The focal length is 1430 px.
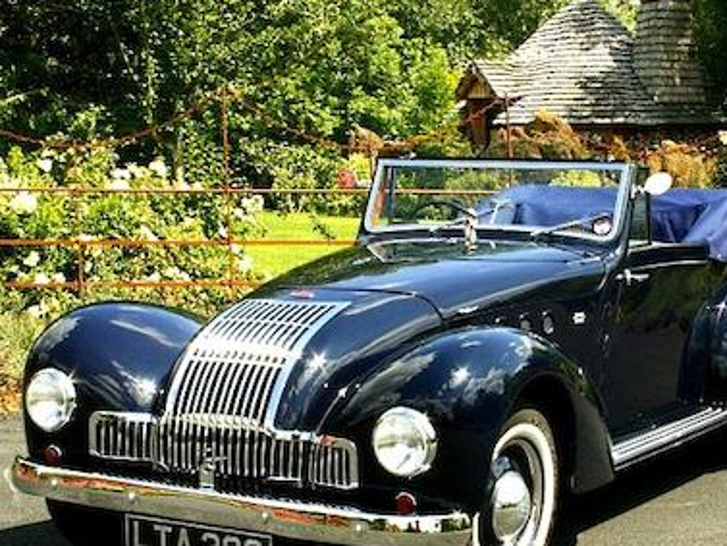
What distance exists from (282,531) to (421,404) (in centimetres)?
66

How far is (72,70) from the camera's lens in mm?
22786

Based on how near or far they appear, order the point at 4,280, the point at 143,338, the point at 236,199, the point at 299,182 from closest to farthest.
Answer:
the point at 143,338
the point at 4,280
the point at 236,199
the point at 299,182

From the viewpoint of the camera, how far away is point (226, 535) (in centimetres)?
523

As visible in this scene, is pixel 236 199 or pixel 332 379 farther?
pixel 236 199

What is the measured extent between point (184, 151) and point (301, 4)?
9.80 feet

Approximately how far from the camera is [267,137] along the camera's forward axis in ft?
78.2

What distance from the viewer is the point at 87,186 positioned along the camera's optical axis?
13.9 meters

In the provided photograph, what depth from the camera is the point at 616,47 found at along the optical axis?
1384 inches

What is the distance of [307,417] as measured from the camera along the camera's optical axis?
5.24 m

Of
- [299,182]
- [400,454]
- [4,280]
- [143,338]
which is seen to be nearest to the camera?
[400,454]

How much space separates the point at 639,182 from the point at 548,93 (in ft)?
90.0

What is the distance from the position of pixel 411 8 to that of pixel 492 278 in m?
34.7

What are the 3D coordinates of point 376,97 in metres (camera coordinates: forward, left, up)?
(30.06, -0.28, 3.70)

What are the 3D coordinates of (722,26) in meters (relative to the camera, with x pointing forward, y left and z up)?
(33.65, -8.60, 5.92)

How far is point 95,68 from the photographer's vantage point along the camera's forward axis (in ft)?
74.7

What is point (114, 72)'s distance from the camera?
74.3 feet

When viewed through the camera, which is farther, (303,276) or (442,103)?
(442,103)

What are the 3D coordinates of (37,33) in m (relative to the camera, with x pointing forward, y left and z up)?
(22.89, 5.15, 3.79)

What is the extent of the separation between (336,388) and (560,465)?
1109mm

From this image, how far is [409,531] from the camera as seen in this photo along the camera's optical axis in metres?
4.91

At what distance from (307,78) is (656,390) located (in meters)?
18.2

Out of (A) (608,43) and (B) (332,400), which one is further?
(A) (608,43)
